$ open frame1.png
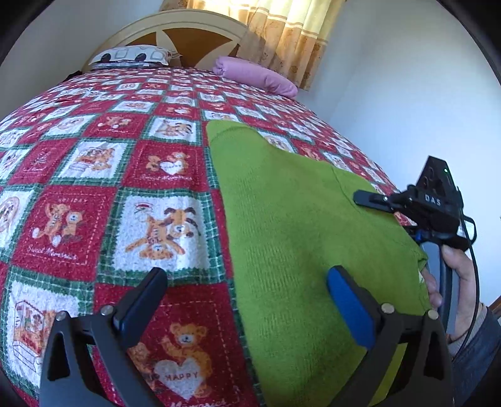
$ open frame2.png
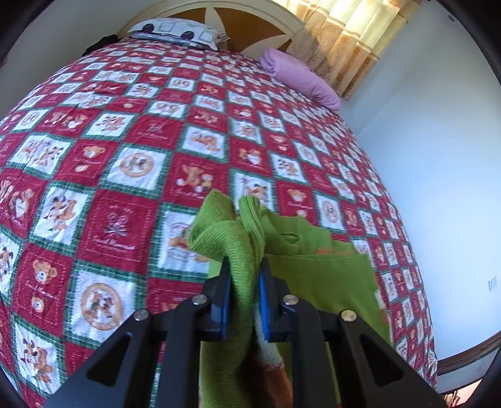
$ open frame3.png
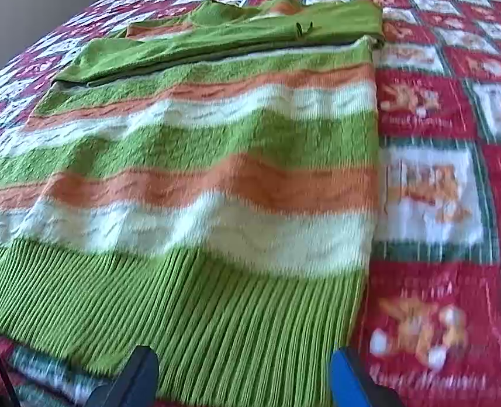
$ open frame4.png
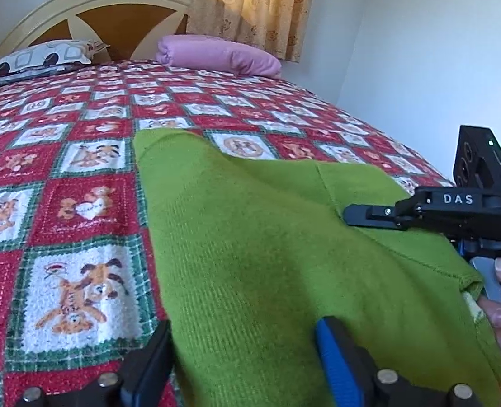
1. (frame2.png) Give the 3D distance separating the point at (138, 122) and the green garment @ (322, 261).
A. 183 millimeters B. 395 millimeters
B.
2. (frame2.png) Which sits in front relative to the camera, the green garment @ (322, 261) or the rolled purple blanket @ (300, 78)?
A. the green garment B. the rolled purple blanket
A.
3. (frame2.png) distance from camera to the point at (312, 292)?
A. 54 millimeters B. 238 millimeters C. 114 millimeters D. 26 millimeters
B.
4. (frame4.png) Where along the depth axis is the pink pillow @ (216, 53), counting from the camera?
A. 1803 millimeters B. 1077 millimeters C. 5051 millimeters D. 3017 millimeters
B.
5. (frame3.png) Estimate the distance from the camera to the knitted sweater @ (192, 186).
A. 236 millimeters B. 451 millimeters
A.
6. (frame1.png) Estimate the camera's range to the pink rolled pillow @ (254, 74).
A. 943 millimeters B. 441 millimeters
A.
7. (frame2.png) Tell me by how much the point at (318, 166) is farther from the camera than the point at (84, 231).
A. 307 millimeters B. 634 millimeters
A.
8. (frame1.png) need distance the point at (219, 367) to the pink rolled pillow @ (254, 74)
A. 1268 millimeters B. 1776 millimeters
A.
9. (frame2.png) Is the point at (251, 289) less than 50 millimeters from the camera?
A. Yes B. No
B.
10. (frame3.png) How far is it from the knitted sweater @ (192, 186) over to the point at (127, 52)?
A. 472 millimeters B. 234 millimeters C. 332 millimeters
C.
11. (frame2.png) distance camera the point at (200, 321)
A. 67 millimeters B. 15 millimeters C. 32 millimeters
A.
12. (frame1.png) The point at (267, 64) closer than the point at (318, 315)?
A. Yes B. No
B.
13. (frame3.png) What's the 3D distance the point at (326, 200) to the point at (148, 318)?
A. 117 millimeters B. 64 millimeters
A.
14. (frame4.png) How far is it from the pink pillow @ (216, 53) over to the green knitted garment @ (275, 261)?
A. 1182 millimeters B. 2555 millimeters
A.
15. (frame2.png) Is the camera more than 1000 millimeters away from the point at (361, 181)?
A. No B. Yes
A.
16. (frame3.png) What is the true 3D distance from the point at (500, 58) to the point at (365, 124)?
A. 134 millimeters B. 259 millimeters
B.
